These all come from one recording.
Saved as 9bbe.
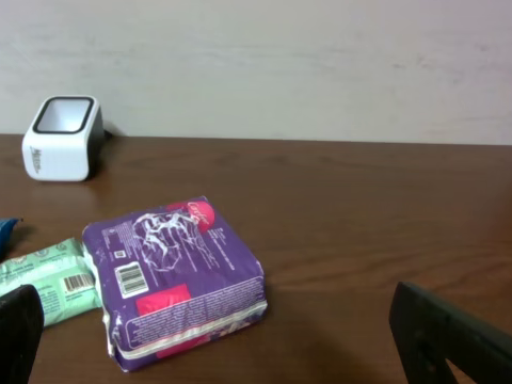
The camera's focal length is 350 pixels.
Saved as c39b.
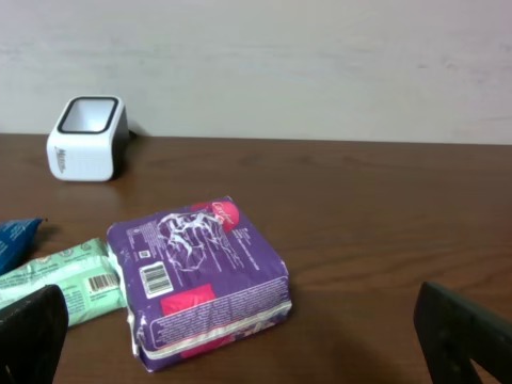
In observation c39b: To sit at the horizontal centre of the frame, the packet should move right.
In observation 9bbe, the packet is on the left.
